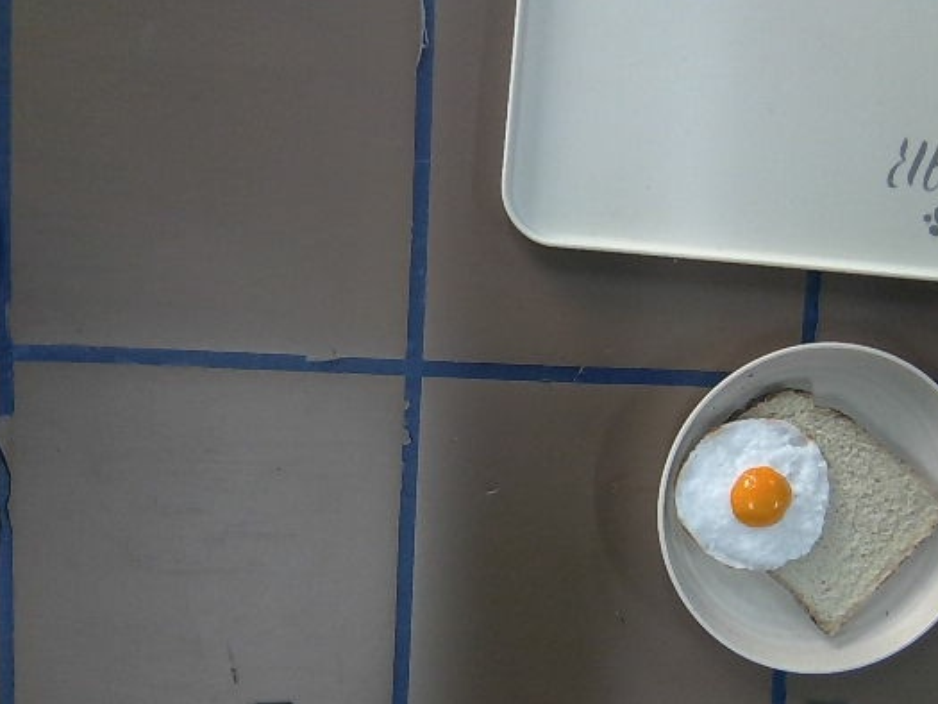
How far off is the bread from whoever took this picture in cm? 50.0 centimeters
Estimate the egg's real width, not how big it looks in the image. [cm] 9.1 centimeters
